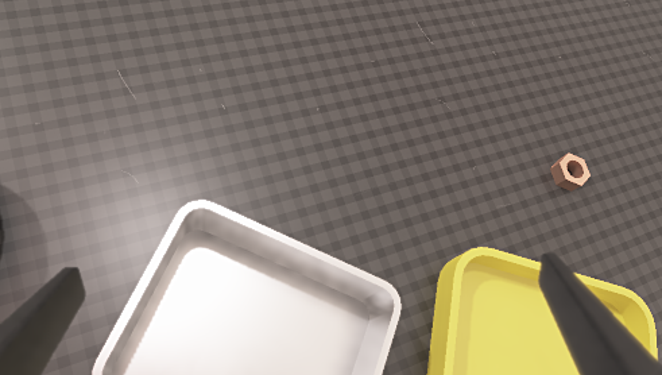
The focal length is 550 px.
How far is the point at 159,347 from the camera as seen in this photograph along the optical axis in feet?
0.821

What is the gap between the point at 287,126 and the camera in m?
0.310

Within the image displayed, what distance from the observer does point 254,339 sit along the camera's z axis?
0.262m

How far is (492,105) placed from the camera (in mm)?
355

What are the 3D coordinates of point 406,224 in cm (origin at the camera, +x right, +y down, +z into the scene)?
(4.2, 2.1, 30.8)

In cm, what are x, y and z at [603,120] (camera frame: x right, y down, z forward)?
(18.8, -4.6, 37.6)

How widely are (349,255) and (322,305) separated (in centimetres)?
3.1

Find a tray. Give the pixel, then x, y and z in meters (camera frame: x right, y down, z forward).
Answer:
[252,345], at (-0.036, 0.074, 0.261)

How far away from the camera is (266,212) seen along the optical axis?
289 mm

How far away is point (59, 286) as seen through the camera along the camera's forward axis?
0.112 meters

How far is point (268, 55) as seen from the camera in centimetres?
32.3

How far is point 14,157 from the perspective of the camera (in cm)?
26.5

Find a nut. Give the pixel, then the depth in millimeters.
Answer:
(576,170), 348 millimeters
